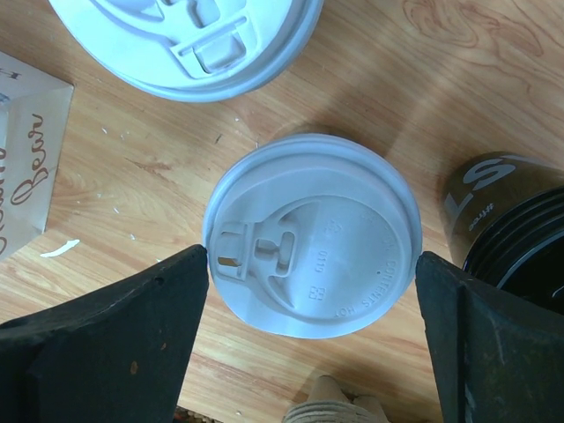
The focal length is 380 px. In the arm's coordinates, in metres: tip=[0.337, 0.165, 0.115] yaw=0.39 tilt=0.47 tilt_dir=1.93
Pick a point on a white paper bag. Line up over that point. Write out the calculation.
White paper bag: at (11, 99)
Where the gripper would land: (310, 255)
Offset right in the image ≈ -0.140 m
Offset up in the image ≈ 0.056 m
Image right, in the arm's axes = (cos(yaw), sin(yaw)) = (cos(0.39), sin(0.39)) = (0.925, 0.380)
Image up, in the arm's axes = (-sin(yaw), cos(yaw)) = (-0.380, 0.925)
Move = offset right × image right + offset up × image up = -0.140 × (0.925, 0.380) + 0.056 × (-0.380, 0.925) = (-0.151, -0.001) m
New position = tip + move = (0.337, 0.165) + (-0.151, -0.001) = (0.186, 0.164) m
Distance to move = √((-0.151)² + (-0.001)²) = 0.151 m
Lined up before the move (within 0.02 m)? 0.151 ≥ 0.02, so no
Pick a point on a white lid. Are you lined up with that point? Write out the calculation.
White lid: at (312, 233)
Where the gripper would land: (310, 255)
Offset right in the image ≈ 0.001 m
Offset up in the image ≈ 0.011 m
Image right, in the arm's axes = (cos(yaw), sin(yaw)) = (cos(0.39), sin(0.39)) = (0.925, 0.380)
Image up, in the arm's axes = (-sin(yaw), cos(yaw)) = (-0.380, 0.925)
Move = offset right × image right + offset up × image up = 0.001 × (0.925, 0.380) + 0.011 × (-0.380, 0.925) = (-0.003, 0.011) m
New position = tip + move = (0.337, 0.165) + (-0.003, 0.011) = (0.334, 0.176) m
Distance to move = √((-0.003)² + 0.011²) = 0.011 m
Lined up (within 0.02 m)? 0.011 < 0.02, so yes
